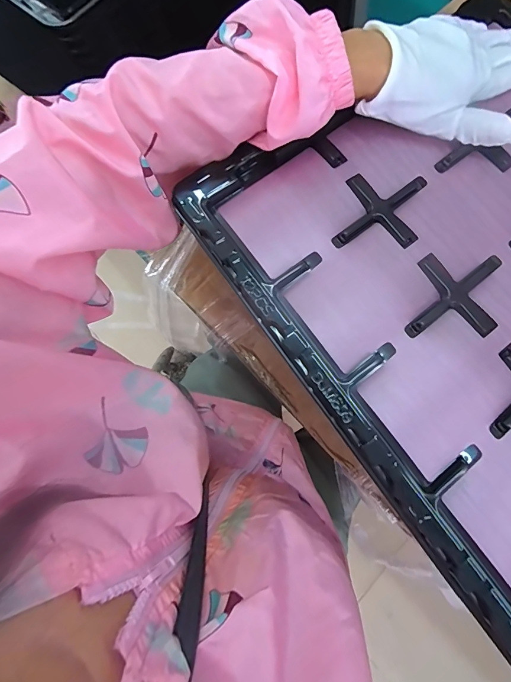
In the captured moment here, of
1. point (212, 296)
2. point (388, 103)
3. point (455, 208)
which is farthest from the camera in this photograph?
point (212, 296)

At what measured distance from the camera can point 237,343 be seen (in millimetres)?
417

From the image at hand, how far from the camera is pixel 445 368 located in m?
0.229

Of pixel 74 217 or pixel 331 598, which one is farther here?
pixel 331 598

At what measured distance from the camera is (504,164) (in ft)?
0.752

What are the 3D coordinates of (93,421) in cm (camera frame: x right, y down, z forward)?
(-9.6, 4.5, 25.2)

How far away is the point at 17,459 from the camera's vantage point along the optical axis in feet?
0.618

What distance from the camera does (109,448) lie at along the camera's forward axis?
251mm

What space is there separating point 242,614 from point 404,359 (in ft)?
0.542

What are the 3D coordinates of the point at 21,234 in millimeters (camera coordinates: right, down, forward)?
(-111, -55, 187)

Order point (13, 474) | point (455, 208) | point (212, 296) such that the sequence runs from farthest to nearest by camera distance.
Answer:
1. point (212, 296)
2. point (455, 208)
3. point (13, 474)

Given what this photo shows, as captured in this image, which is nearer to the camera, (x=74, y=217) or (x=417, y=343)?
(x=74, y=217)

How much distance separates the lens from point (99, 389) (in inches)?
9.72

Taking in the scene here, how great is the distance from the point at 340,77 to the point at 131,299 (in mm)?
1154

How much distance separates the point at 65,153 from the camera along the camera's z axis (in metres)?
0.213

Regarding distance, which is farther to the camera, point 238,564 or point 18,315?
point 238,564

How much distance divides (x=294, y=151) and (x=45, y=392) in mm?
223

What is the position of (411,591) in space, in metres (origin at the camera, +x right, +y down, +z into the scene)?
(0.422, 0.637, 0.991)

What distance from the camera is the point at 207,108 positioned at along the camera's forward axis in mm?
212

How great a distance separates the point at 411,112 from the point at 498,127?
0.209 feet

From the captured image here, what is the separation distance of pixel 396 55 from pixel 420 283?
15.3cm

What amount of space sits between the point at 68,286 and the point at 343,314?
0.169 m

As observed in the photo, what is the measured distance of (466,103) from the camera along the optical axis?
216mm
